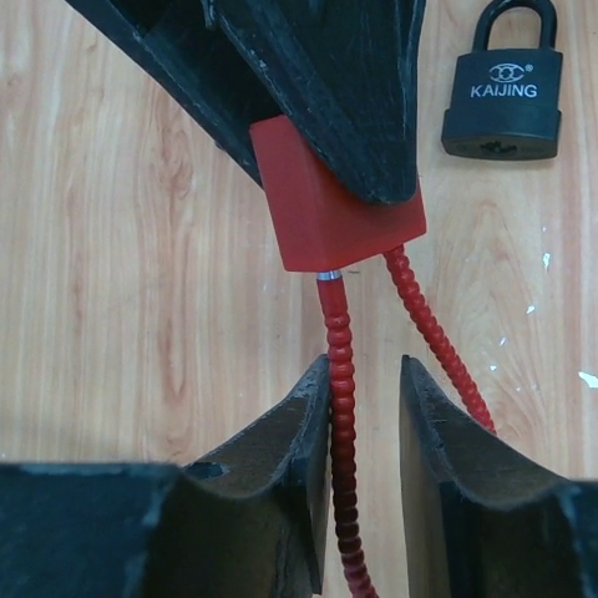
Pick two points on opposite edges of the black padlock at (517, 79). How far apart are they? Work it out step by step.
Real span ≈ 5.1 cm
Opposite edges: (455, 78), (559, 81)
Apparent span = √((559 − 455)² + (81 − 78)²) = 104 px
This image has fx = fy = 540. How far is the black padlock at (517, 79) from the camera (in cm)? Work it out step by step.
Depth = focal length × real span ÷ apparent span = 540 × 5.1 ÷ 104 = 26.5 cm
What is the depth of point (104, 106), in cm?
37.6
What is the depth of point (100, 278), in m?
0.360
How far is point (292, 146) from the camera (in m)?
0.100
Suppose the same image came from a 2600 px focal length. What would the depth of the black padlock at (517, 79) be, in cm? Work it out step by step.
Depth = focal length × real span ÷ apparent span = 2600 × 5.1 ÷ 104 = 127.5 cm
